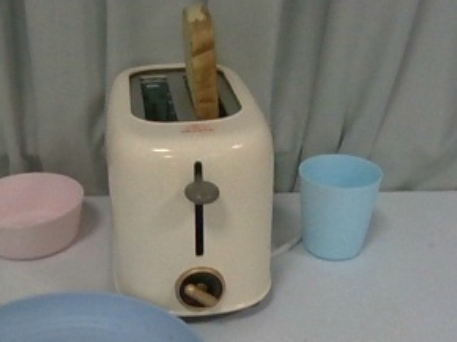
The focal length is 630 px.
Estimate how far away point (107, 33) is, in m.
0.60
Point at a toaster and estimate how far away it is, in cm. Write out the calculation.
Position in the image: (189, 180)
Endpoints: (111, 193), (271, 186)
Apparent size = sqrt((271 - 111)^2 + (193 - 186)^2) = 160 px
True size ≈ 12.4 cm
Distance = focal length * true size / apparent size = 630 * 12.4 / 160 = 48.8 cm
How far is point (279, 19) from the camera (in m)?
0.59
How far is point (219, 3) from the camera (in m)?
0.59
